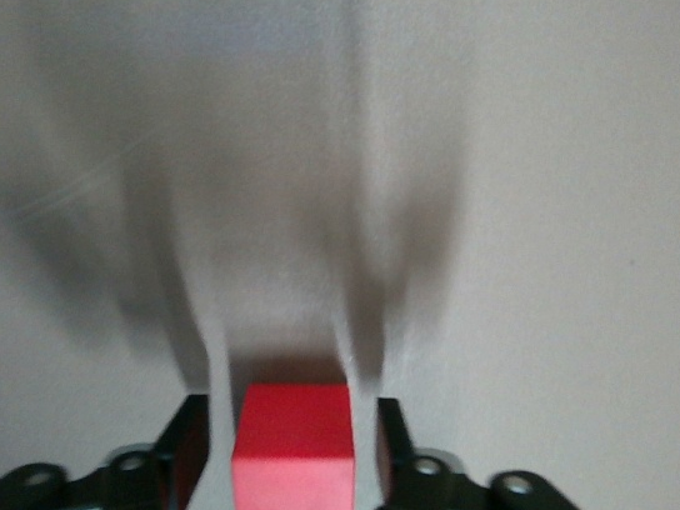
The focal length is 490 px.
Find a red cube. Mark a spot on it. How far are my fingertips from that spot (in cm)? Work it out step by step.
Where the fingertips would meet: pixel (292, 442), depth ≈ 16.4 cm
Red cube: pixel (295, 473), depth ≈ 12.8 cm
Ahead = object depth - fingertip depth = 12.8 - 16.4 = -3.6 cm
Right of the fingertips ≈ 0.3 cm
Down from the fingertips ≈ -0.6 cm
Distance = √(ahead² + right² + down²) = √((-3.6)² + 0.3² + (-0.6)²) = 3.7 cm
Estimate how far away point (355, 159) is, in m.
0.142
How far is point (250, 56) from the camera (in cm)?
13.1
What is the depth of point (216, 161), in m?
0.141
